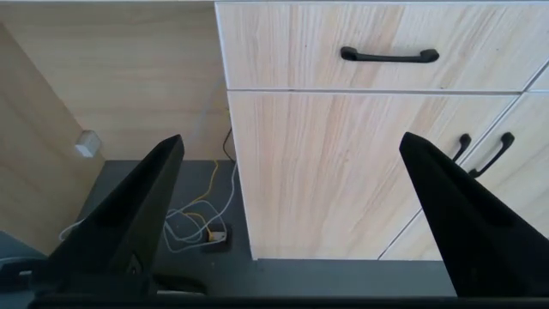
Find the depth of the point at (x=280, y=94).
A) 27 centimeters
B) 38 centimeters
B)
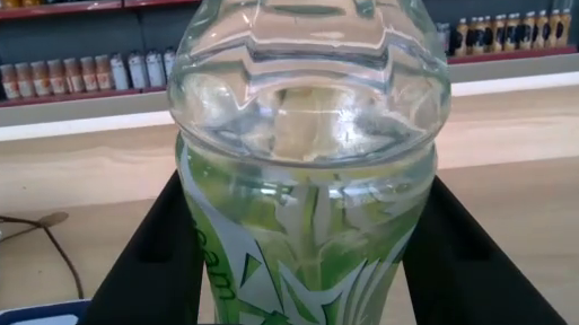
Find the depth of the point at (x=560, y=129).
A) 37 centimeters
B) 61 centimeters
B)
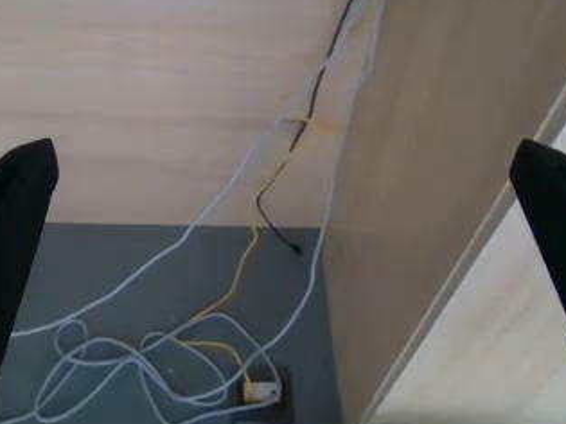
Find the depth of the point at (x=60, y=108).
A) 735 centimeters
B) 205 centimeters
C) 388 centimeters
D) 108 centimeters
D)
